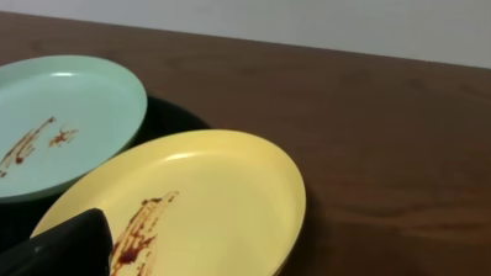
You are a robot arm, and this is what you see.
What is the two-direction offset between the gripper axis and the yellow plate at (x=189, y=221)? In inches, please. 3.2 inches to the left, 4.8 inches down
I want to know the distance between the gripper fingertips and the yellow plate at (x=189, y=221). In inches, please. 8.2 inches
